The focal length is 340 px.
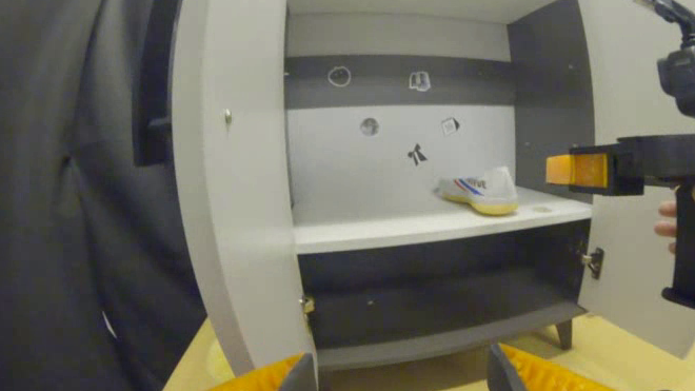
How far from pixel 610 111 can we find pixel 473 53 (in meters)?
0.345

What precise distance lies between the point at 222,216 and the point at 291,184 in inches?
19.28

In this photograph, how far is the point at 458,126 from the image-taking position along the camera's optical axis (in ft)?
2.128

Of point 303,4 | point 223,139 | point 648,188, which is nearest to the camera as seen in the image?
point 223,139

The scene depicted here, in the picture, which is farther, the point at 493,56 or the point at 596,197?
the point at 493,56

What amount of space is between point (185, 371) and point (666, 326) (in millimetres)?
834

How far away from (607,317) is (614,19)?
53.9cm

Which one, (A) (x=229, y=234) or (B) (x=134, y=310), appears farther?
(B) (x=134, y=310)

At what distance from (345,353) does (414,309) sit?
0.170 m

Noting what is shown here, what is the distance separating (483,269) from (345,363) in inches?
16.44

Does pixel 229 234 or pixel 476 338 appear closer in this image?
pixel 229 234

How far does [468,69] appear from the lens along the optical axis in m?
0.628

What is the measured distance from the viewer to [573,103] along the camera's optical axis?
458 mm

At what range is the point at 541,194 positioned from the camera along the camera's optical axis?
572mm

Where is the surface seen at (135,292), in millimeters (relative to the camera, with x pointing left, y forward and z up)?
(511, 649, -256)

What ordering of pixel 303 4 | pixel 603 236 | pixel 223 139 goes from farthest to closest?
1. pixel 303 4
2. pixel 603 236
3. pixel 223 139

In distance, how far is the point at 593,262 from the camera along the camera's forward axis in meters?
0.430

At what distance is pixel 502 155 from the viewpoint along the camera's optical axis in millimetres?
667

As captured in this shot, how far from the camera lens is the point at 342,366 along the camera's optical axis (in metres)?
0.423

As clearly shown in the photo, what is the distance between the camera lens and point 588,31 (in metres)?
0.379

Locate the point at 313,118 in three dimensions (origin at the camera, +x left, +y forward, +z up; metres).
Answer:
(0.068, 0.623, 0.164)

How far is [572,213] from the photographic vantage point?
1.399 feet

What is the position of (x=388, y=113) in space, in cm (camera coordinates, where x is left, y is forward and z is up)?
(-7.6, 63.2, 18.1)
